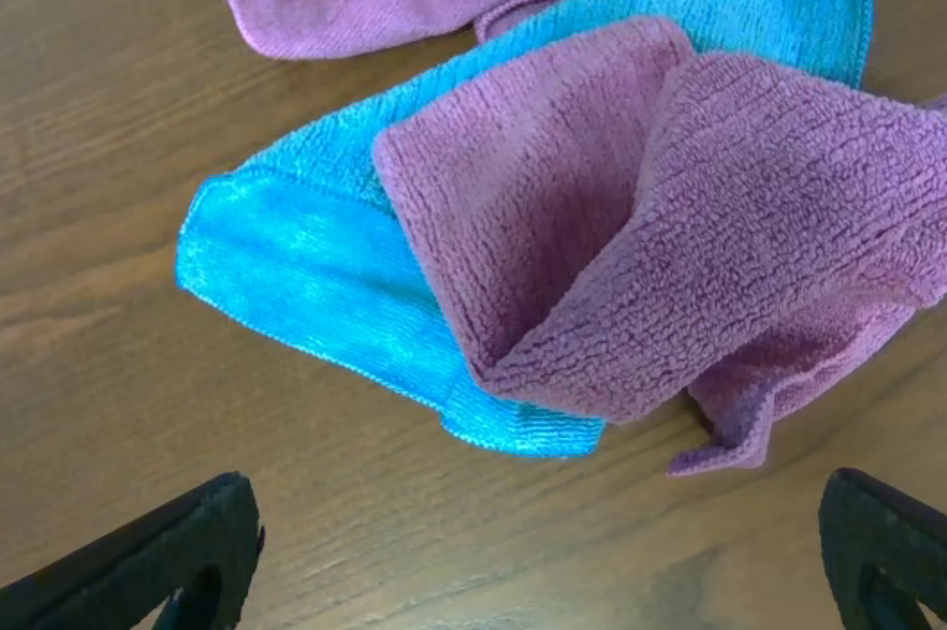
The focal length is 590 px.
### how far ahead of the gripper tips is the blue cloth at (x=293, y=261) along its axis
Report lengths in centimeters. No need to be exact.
15 centimeters

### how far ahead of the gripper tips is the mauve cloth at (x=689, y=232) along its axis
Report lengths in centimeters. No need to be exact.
7 centimeters

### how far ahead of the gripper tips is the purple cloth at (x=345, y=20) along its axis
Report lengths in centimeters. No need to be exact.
20 centimeters

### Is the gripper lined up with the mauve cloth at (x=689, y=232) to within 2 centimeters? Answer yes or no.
No

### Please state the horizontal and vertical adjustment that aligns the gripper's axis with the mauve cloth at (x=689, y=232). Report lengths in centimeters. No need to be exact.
Right by 4 centimeters; up by 3 centimeters

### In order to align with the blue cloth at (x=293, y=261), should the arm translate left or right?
Left

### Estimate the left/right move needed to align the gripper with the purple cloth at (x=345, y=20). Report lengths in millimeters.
Left by 80 millimeters

